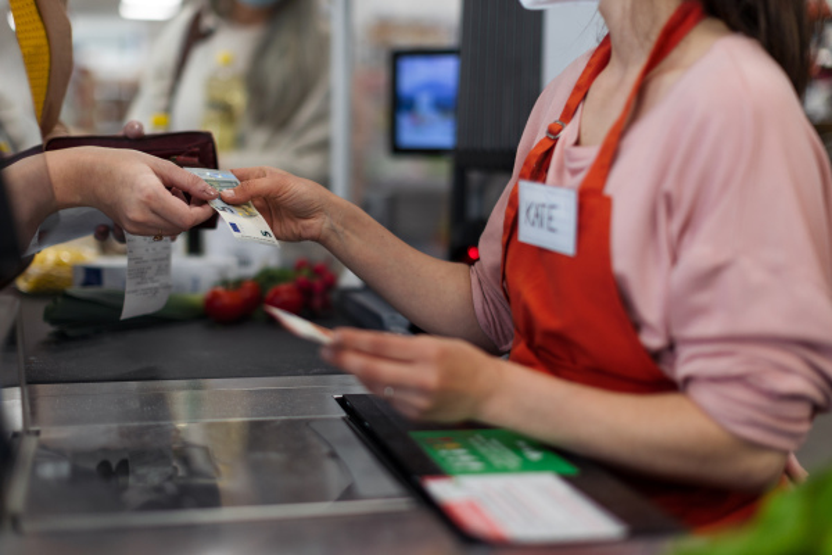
Tell me the actual length of the brown leather wallet at (156,146). [m]
0.19 m
How far from the camera would you say the receipt at (147,275) is in m?
1.47 m
Say which is nearer to the lens: the money at (236,212) or the computer monitor.
the money
How far are the brown leather wallet at (156,146) and the money at (236,212) from each other in m?
0.18 m
